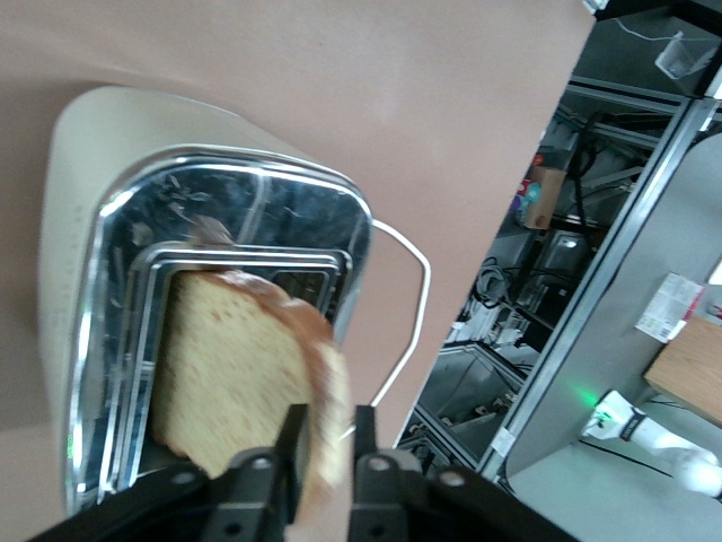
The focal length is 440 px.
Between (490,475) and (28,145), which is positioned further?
(490,475)

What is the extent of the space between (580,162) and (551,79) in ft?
4.910

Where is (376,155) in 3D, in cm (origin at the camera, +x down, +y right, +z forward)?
(-12.4, 1.3, 46.0)

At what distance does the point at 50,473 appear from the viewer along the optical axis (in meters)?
0.412

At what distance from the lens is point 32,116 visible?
0.280 meters

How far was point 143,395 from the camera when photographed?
0.217 m

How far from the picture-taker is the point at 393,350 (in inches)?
25.66

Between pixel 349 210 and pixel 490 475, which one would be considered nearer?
pixel 349 210

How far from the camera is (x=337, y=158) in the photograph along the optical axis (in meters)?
0.434

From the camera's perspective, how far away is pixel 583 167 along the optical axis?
1965 millimetres

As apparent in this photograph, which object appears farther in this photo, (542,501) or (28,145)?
(542,501)

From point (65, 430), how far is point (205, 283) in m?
0.104

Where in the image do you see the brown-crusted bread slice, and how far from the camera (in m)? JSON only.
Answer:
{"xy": [243, 378], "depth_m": 0.191}

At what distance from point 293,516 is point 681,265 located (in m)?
1.696

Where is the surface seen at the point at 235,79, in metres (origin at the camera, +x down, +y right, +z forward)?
(-0.153, -0.102, 0.343)

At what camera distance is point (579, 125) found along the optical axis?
71.25 inches

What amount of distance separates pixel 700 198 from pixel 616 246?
0.353 m

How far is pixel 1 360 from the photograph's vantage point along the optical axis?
0.338 meters
